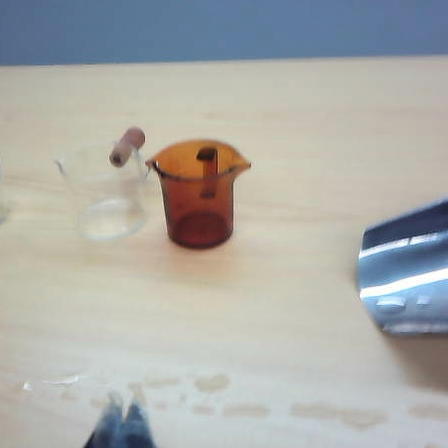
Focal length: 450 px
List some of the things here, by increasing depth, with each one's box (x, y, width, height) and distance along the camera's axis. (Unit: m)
1. amber glass cup: [147, 140, 103, 108]; 0.288 m
2. clear glass cup: [56, 142, 92, 98]; 0.378 m

